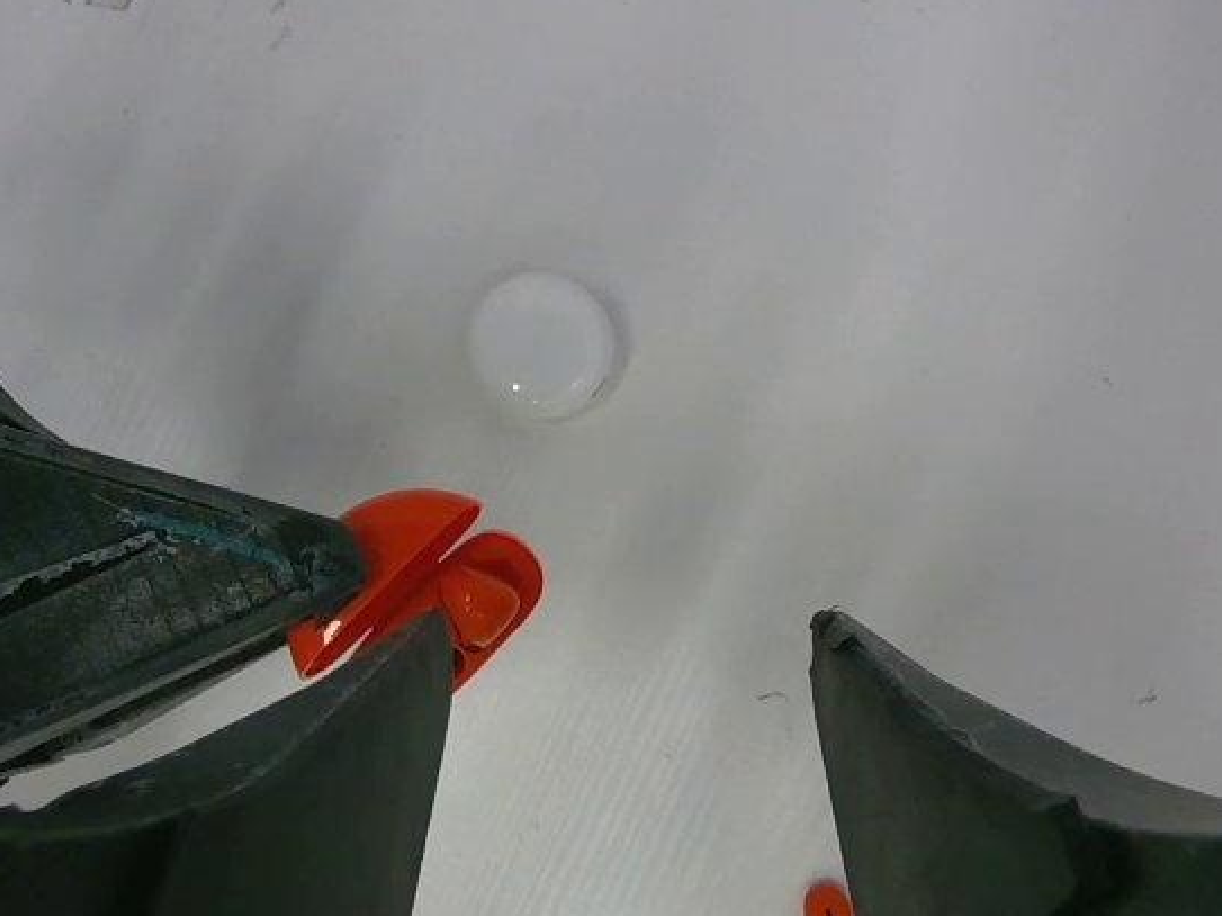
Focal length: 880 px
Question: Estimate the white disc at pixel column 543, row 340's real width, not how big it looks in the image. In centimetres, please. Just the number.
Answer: 4.9

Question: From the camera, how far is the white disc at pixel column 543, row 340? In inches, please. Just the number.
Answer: 11.4

